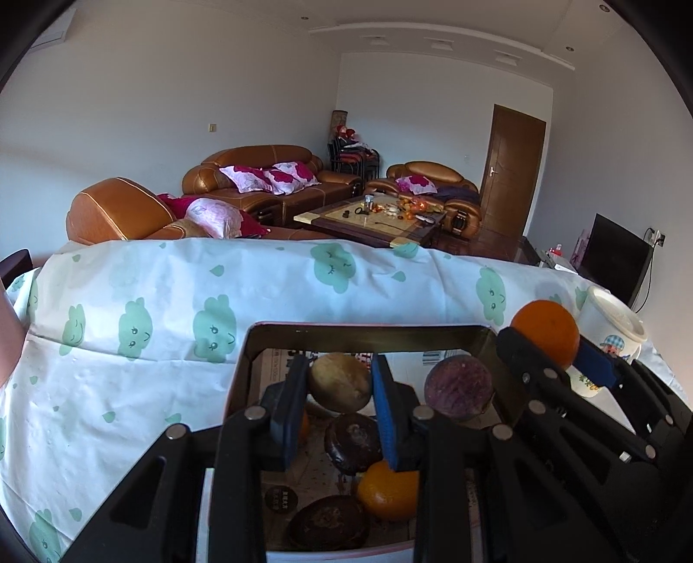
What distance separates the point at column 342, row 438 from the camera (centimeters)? 13.4 cm.
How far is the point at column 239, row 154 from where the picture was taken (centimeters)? 229.9 cm.
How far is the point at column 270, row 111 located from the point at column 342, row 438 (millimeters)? 3547 mm.
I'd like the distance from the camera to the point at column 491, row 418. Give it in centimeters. 16.9 cm.
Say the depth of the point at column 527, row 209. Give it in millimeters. 3276 mm.
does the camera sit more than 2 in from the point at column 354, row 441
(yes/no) Yes.
